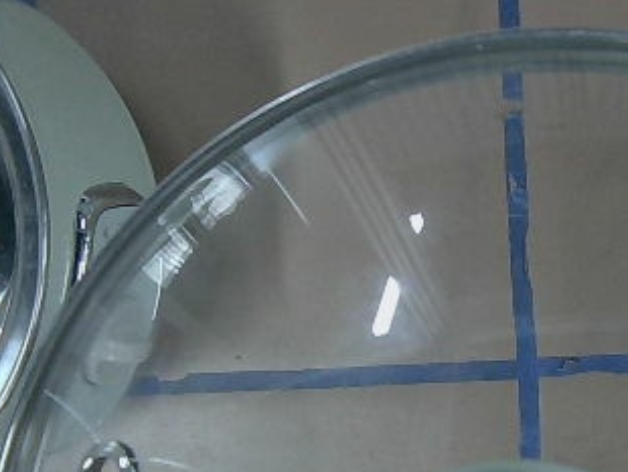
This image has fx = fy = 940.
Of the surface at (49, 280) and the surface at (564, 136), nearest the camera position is the surface at (49, 280).
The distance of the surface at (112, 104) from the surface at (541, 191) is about 20.1 cm.
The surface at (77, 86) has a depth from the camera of 41.5 cm.
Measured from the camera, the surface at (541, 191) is 44.3 cm away.
